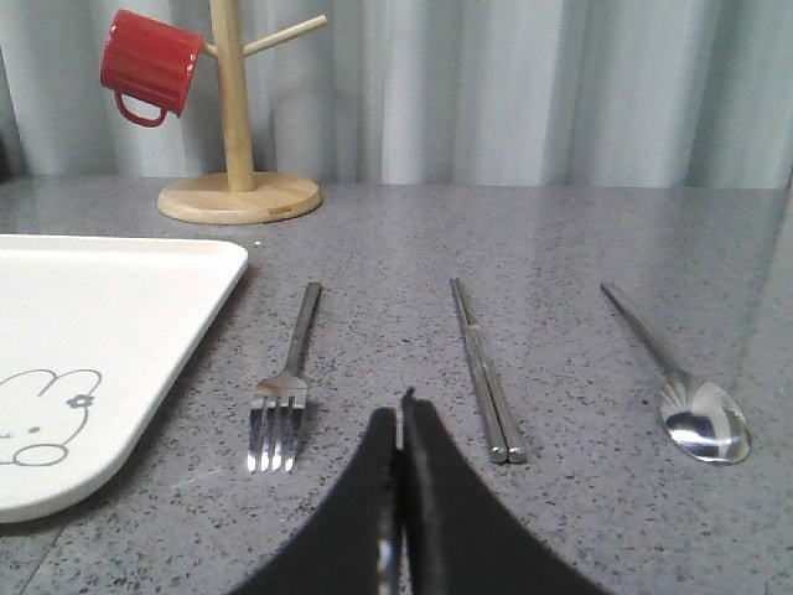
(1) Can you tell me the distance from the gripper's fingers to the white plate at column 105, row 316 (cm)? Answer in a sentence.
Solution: Right now, the white plate at column 105, row 316 is 29.9 centimetres from the gripper tips.
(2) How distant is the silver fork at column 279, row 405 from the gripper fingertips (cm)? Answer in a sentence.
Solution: The distance from the fingertips to the silver fork at column 279, row 405 is 15.8 centimetres.
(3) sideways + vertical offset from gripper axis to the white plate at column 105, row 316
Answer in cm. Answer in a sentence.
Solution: The sideways and vertical offset from the gripper's axis to the white plate at column 105, row 316 is 17.3 centimetres to the left and 7.4 centimetres down.
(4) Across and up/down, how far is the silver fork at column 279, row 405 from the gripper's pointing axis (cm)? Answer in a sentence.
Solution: To line the gripper up with the silver fork at column 279, row 405 in its own frame, it should move 5.3 centimetres to the left and 7.1 centimetres down.
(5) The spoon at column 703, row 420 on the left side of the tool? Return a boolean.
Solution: false
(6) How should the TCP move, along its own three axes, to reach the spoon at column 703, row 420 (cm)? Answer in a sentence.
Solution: The hand-frame displacement from the fingertips to the spoon at column 703, row 420 is 13.5 centimetres to the right, 8.4 centimetres down and 14.0 centimetres forward.
